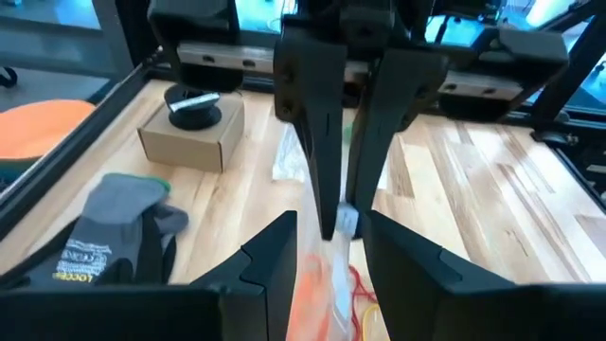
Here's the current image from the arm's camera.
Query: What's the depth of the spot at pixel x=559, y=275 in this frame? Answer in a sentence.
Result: The spot at pixel x=559, y=275 appears at a camera distance of 0.346 m.
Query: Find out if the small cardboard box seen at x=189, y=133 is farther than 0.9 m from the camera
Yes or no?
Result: no
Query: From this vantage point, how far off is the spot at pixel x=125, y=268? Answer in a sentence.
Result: From the lens, the spot at pixel x=125, y=268 is about 0.286 m away.
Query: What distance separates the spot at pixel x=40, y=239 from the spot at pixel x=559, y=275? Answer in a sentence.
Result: The Euclidean distance from the spot at pixel x=40, y=239 to the spot at pixel x=559, y=275 measures 0.565 m.
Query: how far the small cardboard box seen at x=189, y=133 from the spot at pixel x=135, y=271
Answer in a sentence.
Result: The small cardboard box seen at x=189, y=133 and the spot at pixel x=135, y=271 are 0.172 m apart.
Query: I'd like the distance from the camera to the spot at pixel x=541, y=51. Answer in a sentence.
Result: The spot at pixel x=541, y=51 sits 0.128 m from the camera.
